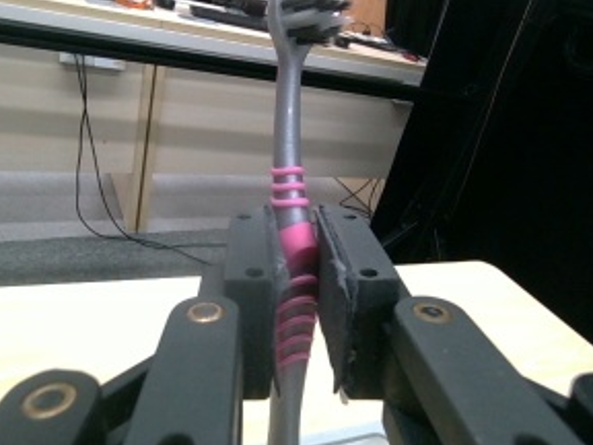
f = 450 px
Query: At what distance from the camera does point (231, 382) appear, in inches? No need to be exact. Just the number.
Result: 2
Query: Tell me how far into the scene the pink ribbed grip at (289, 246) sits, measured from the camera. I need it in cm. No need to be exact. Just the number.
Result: 10
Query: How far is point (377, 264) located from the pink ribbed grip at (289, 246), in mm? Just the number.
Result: 21
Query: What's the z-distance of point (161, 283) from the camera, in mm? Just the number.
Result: 430
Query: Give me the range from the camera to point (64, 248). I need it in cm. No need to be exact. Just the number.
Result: 137
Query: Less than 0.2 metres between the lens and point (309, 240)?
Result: Yep.
